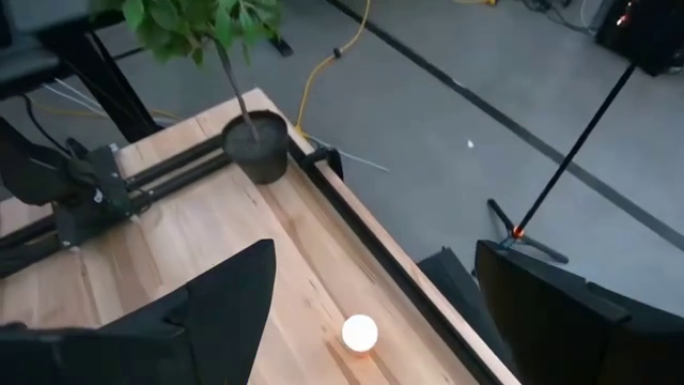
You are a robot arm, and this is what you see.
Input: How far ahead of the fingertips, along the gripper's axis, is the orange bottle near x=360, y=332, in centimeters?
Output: 25.4
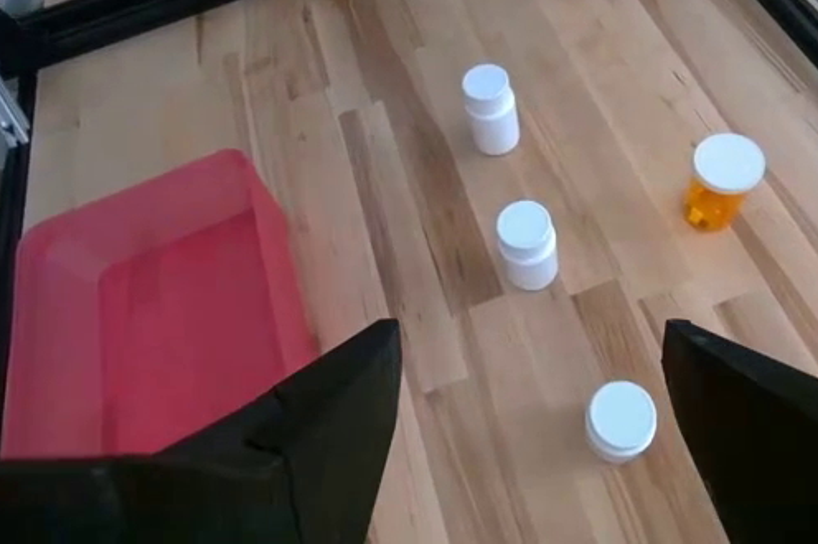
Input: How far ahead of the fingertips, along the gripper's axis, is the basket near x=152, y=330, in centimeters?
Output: 28.3
